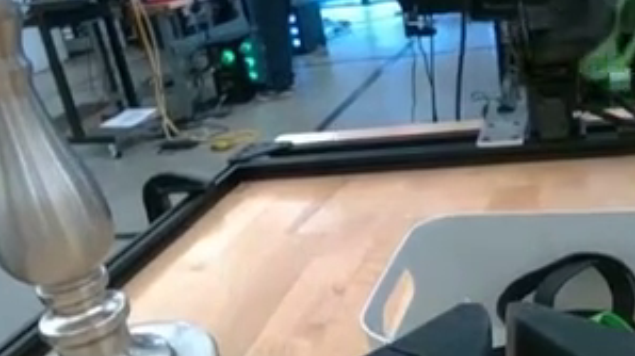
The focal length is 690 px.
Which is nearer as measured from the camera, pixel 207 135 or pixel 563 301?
pixel 563 301

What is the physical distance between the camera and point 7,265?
1.219ft

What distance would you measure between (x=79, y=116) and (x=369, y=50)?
5.918ft

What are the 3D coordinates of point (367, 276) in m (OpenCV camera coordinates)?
(0.041, 0.078, 0.548)

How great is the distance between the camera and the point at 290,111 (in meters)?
3.891

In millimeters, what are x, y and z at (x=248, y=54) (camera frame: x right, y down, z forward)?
(-397, -740, 4297)

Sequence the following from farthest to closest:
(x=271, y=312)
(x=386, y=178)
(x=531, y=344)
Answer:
1. (x=386, y=178)
2. (x=271, y=312)
3. (x=531, y=344)

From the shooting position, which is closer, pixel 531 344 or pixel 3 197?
pixel 531 344

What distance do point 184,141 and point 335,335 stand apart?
11.537ft

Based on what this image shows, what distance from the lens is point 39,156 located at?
365 millimetres

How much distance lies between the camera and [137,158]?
12.573 feet

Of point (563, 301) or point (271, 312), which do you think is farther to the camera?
point (271, 312)

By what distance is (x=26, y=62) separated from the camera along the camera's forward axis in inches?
14.29

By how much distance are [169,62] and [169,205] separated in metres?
3.721

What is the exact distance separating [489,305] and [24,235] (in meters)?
0.260

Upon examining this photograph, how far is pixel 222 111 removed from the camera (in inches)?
167.28

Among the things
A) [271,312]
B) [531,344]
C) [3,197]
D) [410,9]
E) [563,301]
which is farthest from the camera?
[410,9]

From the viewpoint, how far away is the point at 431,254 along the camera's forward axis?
41.6 cm

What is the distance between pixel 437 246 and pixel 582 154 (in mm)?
348

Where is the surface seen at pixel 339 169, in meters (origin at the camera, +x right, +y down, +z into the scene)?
(0.028, -0.009, 0.793)

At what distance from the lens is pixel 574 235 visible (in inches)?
15.37

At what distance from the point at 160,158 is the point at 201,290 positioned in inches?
127.71

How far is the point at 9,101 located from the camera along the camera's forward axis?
1.171ft
